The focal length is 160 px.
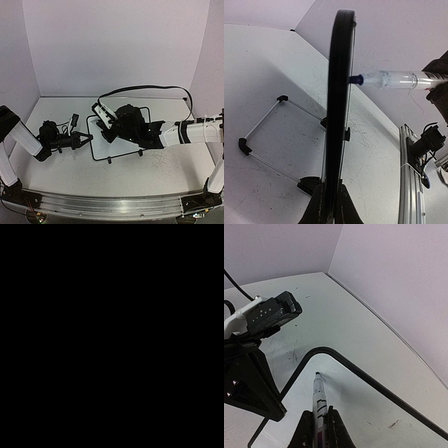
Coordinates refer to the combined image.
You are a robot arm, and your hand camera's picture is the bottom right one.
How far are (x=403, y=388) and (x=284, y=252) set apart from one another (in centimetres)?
60.6

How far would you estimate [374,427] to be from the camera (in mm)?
137

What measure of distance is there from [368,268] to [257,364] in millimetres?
588

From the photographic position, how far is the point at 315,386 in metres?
0.12

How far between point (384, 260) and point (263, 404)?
23.46 inches

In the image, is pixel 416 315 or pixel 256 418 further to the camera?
pixel 416 315

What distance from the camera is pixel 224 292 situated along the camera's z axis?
1.385 ft

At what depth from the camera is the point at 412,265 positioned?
477 mm

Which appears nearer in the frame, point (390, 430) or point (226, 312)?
point (390, 430)

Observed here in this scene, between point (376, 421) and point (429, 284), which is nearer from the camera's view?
point (376, 421)

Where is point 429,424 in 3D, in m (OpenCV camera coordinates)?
(0.094, 0.085, 0.125)

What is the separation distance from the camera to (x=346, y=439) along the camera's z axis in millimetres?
62

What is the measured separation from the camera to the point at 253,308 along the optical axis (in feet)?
0.45

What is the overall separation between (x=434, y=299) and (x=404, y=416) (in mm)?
467

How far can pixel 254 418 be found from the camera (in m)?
0.24

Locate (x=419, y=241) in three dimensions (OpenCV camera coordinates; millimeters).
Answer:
(285, -312, 426)

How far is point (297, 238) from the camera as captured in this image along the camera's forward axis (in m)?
0.52

